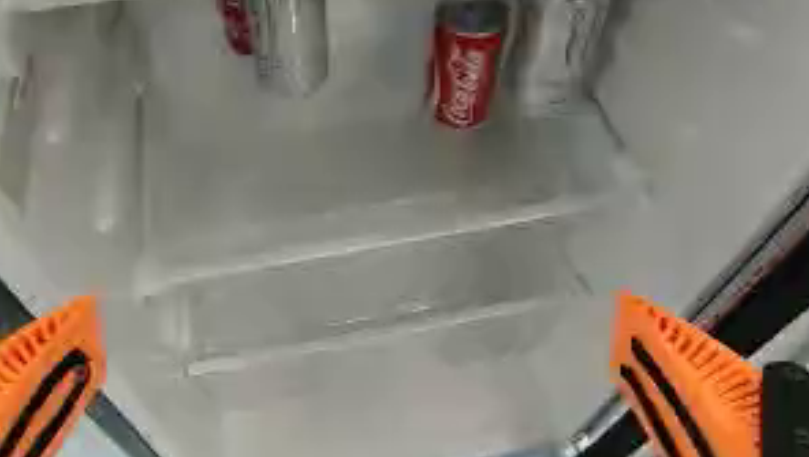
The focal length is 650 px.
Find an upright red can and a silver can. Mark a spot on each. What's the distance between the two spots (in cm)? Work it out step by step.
Upright red can: pixel (463, 67), depth ≈ 49.6 cm
Silver can: pixel (564, 28), depth ≈ 47.5 cm
Offset across the image ≈ 7.5 cm
Depth offset = 49.6 - 47.5 = 2.1 cm
Straight-line distance = √(offset across the image² + depth offset²) = √(7.5² + 2.1²) = 7.8 cm
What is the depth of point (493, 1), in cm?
49.5
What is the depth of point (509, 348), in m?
0.79
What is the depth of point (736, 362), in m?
0.14
